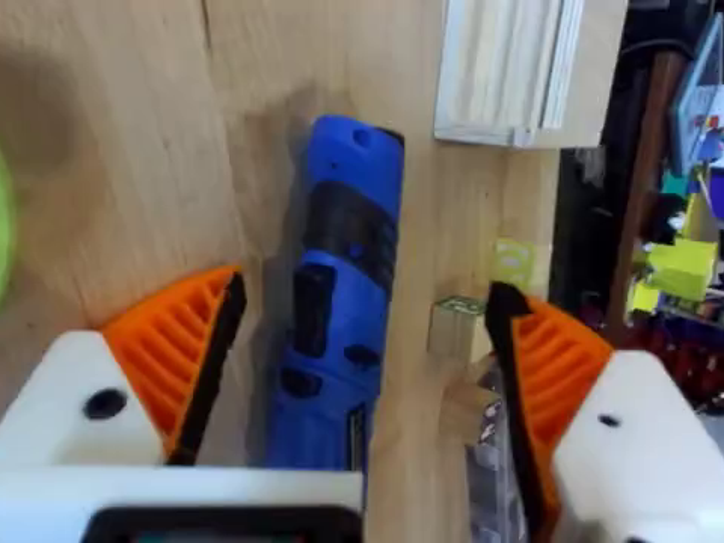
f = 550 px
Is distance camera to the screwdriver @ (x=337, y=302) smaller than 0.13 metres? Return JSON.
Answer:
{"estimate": false}
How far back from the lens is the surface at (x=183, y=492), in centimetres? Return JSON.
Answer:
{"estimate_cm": 11.4}
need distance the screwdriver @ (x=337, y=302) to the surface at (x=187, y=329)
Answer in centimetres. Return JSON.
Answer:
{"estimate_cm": 5.5}
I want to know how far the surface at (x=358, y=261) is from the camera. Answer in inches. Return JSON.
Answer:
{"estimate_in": 8.1}
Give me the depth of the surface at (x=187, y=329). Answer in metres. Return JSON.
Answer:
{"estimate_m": 0.176}
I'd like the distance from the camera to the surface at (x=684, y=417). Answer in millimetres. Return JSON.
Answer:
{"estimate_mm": 152}
